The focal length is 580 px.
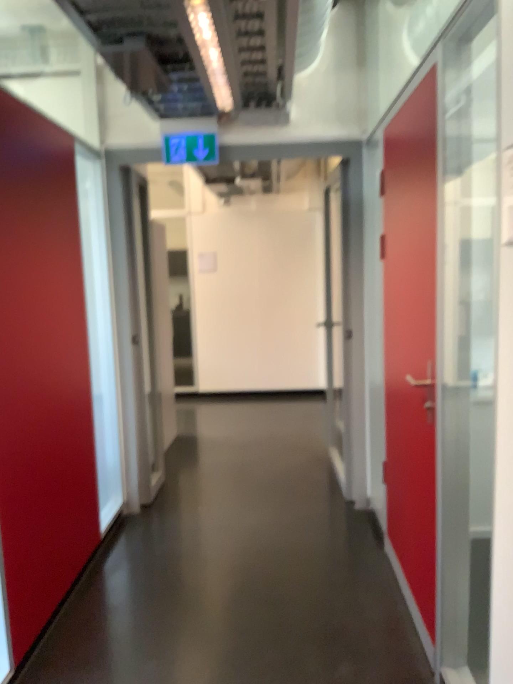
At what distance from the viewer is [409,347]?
2.28 metres

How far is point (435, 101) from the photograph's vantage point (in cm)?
183

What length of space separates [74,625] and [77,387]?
1.04 metres

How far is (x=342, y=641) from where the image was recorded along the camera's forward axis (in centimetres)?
225

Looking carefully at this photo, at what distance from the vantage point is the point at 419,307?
2127 millimetres

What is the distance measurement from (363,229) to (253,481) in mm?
1869

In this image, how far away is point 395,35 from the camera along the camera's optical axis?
3.13 meters

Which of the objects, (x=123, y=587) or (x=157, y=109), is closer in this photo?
(x=123, y=587)

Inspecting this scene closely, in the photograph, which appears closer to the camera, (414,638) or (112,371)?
(414,638)

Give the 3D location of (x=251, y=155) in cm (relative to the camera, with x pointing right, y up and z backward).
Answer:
(-4, 108, -337)

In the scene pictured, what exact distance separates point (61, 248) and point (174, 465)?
2.26m

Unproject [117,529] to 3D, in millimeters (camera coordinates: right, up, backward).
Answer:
(-798, -1077, -3289)

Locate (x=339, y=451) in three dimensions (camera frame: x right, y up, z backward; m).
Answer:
(0.55, -0.75, -3.87)

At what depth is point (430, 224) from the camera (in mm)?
1918

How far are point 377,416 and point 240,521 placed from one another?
102 cm

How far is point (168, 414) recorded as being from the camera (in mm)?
4699

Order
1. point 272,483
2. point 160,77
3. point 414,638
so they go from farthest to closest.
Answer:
point 272,483 > point 160,77 > point 414,638

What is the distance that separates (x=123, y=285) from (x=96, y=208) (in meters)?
0.53

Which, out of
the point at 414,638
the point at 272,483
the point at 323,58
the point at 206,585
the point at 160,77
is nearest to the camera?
the point at 414,638

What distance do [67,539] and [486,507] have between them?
179 cm

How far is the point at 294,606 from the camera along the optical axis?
2.50 meters

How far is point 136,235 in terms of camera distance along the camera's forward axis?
12.2ft

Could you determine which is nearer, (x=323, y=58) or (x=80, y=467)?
(x=80, y=467)
